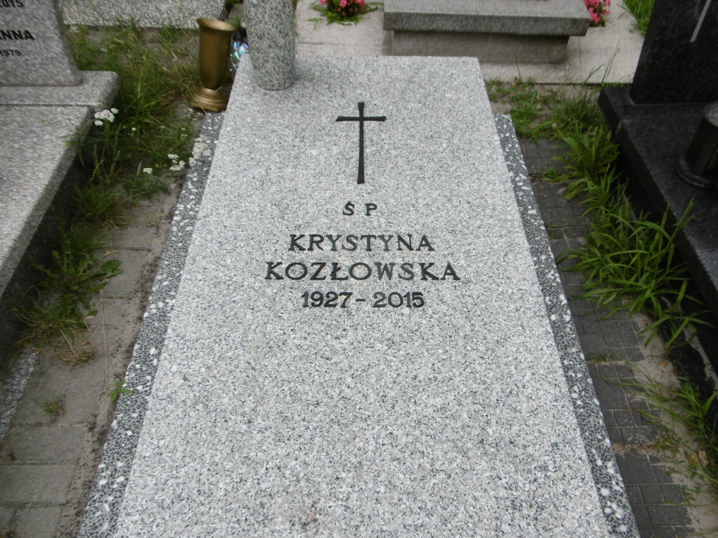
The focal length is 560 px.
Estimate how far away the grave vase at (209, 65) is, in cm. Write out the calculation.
Opposite edges: (216, 19), (207, 110)
Real span ≈ 32.1 cm
Span in pixels = √((216 − 207)² + (110 − 19)²) = 91 px
Distance from the camera = focal length × real span ÷ span in pixels = 560 × 32.1 ÷ 91 = 197.5 cm
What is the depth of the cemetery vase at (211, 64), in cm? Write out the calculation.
Opposite edges: (217, 20), (207, 110)
Real span ≈ 32.0 cm
Span in pixels = √((217 − 207)² + (110 − 20)²) = 91 px
Distance from the camera = focal length × real span ÷ span in pixels = 560 × 32.0 ÷ 91 = 196.9 cm
